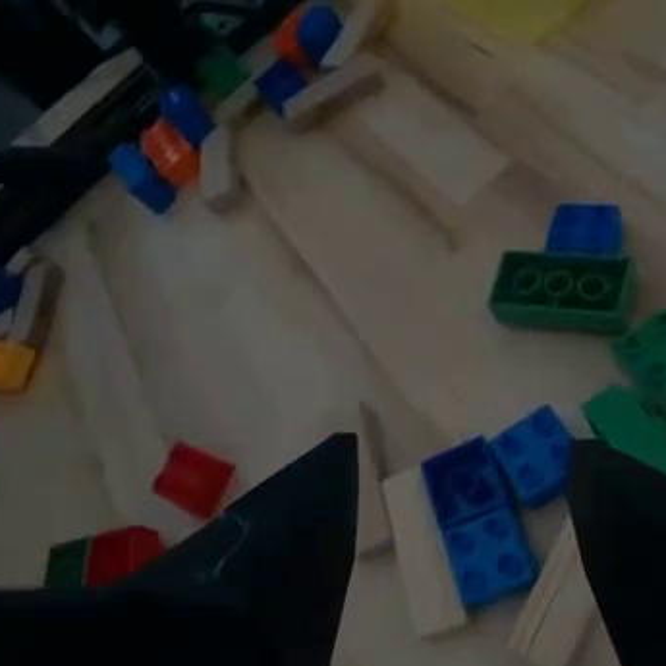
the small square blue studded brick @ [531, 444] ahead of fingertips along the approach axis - 0.145 meters
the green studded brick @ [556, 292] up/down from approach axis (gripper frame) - Down 0.025 meters
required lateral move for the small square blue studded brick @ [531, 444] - Right
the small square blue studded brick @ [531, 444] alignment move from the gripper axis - Right 0.041 meters, then down 0.077 meters
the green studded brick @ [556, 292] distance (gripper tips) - 0.210 meters
